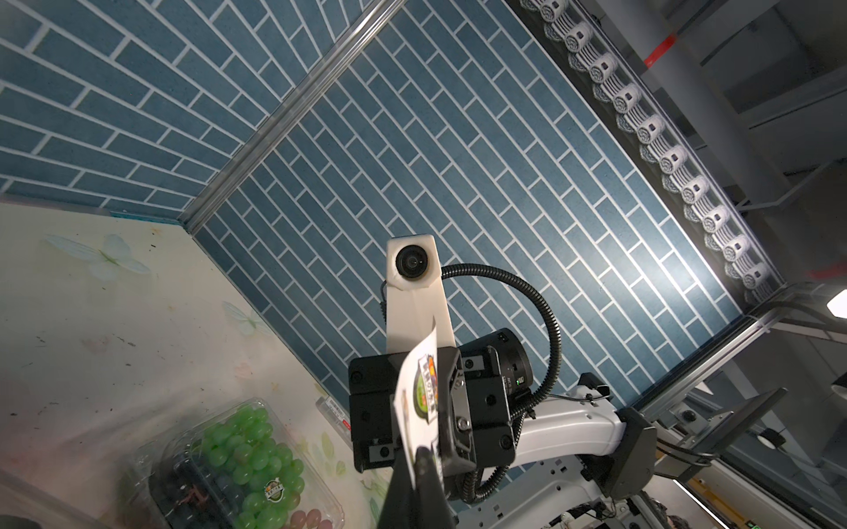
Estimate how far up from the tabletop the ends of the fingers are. 31.4 cm
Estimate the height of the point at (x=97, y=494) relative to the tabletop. 0.0 cm
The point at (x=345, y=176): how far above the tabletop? 32.4 cm
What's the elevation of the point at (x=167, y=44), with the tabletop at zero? 26.8 cm
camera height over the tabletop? 35.6 cm
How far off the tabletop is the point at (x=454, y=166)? 51.1 cm
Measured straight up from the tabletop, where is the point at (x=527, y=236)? 53.9 cm
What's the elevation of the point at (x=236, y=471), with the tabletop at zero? 7.1 cm
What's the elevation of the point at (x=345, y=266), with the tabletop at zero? 20.0 cm
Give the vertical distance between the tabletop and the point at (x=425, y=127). 51.4 cm
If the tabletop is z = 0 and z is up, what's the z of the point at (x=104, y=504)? 0.0 cm
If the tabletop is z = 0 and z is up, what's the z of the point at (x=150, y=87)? 20.8 cm
